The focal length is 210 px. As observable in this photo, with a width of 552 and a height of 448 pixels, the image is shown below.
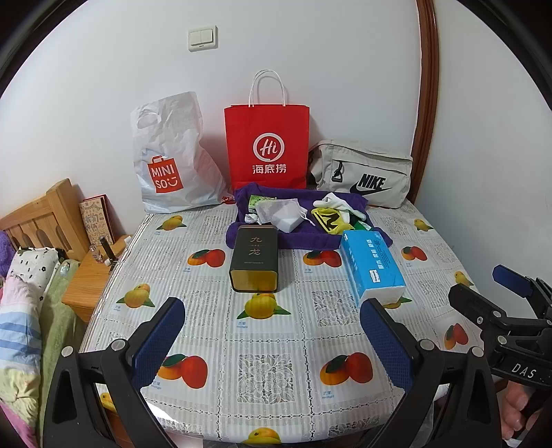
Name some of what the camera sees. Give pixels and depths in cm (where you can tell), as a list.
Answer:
- mesh pouch (279, 209)
- dark tea tin (255, 258): 35.1 cm
- red paper bag (267, 148): 54.4 cm
- white Miniso bag (173, 162): 44.8 cm
- grey Nike bag (362, 176): 56.8 cm
- purple towel (304, 238): 44.5 cm

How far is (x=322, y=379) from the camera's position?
249 mm

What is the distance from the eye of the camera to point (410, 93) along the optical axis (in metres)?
0.533

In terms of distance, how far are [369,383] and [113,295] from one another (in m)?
0.492

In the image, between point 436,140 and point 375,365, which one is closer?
point 375,365

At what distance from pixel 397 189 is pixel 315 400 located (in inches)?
24.63

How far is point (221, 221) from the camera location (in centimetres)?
54.0

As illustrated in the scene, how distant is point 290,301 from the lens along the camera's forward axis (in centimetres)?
35.9

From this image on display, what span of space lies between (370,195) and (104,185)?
98.0cm

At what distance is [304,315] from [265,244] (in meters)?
0.142

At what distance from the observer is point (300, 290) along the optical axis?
378 mm

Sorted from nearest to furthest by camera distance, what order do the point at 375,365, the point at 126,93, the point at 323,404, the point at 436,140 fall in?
the point at 323,404, the point at 375,365, the point at 126,93, the point at 436,140

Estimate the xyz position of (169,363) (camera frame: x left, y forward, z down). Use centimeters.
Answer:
(15.8, 25.6, 19.0)

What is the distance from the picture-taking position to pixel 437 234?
0.516 metres

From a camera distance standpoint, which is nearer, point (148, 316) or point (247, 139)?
point (148, 316)

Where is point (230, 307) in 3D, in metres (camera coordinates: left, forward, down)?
(0.073, 0.347, 0.117)

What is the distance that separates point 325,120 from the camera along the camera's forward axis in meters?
0.610

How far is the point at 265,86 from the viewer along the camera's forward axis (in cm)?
52.5
